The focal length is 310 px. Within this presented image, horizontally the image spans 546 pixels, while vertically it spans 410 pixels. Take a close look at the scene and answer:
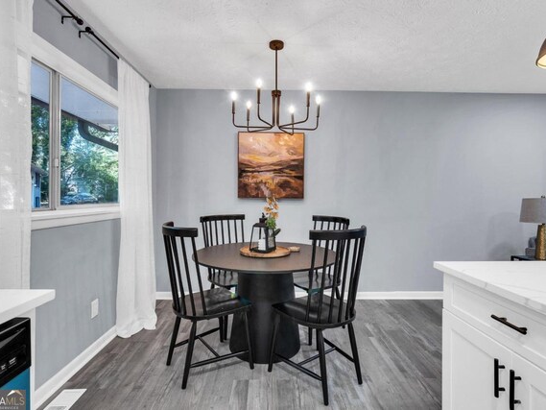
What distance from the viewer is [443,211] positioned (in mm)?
3733

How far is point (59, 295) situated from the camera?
1.98 m

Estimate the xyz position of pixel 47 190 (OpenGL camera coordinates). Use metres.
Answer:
(-1.48, 0.10, -2.01)

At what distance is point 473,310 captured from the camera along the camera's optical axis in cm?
116

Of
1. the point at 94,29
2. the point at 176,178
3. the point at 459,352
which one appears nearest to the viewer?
the point at 459,352

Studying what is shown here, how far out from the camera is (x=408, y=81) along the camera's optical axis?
334 cm

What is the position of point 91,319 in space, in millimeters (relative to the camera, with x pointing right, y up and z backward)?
(-1385, -871, -2337)

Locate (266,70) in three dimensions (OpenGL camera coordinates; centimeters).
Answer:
(-7, 135, -307)

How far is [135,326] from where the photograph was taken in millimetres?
2729

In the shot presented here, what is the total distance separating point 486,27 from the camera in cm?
228

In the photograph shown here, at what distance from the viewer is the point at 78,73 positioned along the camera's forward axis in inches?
85.5

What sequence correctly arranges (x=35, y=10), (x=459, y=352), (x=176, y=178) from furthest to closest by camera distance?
(x=176, y=178) > (x=35, y=10) > (x=459, y=352)

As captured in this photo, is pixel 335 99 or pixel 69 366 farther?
pixel 335 99

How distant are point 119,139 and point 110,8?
38.2 inches

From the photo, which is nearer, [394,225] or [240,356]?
[240,356]

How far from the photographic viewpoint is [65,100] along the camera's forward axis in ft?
7.11

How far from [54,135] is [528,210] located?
169 inches

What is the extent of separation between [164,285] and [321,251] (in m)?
2.19

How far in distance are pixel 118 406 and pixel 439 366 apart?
6.96 feet

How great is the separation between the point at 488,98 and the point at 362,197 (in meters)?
1.94

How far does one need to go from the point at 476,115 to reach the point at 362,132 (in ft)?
4.58

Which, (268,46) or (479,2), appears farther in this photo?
(268,46)

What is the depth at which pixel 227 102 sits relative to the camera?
143 inches
